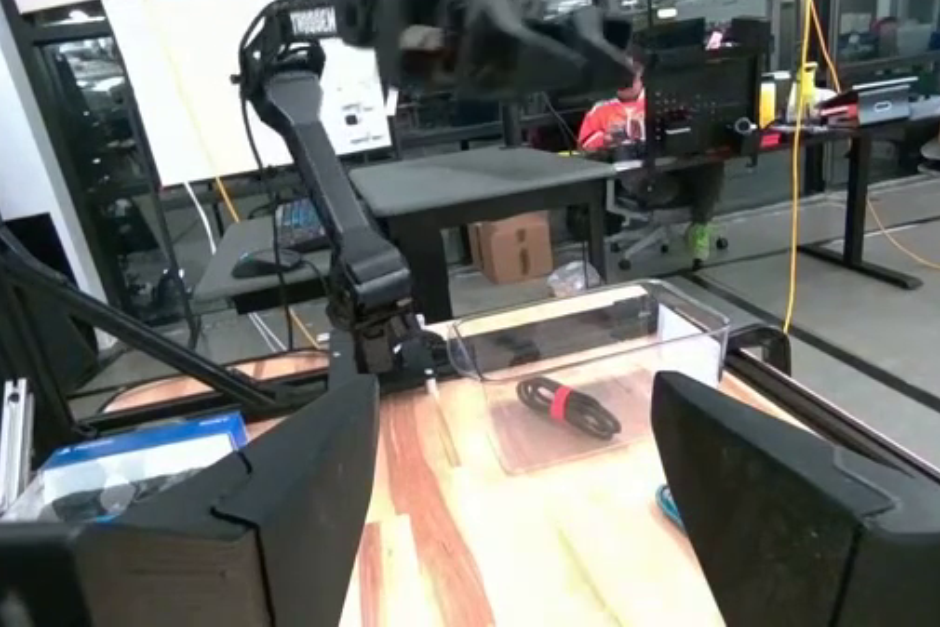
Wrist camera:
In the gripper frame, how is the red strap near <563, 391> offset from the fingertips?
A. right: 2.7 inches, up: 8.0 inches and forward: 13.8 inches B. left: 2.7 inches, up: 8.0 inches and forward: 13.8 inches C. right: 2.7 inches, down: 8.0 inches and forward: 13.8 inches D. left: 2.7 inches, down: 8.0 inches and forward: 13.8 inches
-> C.
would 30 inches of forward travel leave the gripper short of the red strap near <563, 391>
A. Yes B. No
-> B.
